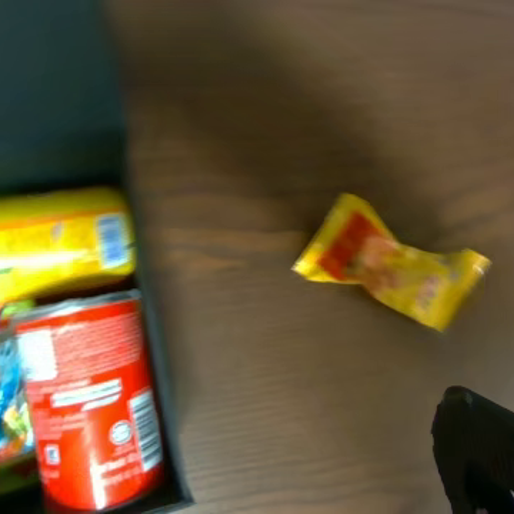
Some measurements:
**During a right-to-left gripper sweep in the camera's view, is the packet near [420, 280] reached before or after the gripper's present spot?**
before

**Reading the image from left to right, which do you come to first, the packet near [420, 280] or the red can near [82, 347]?**
the red can

**Would rotating the camera to the left push the red can near [82, 347] further from the centre of view?**
no

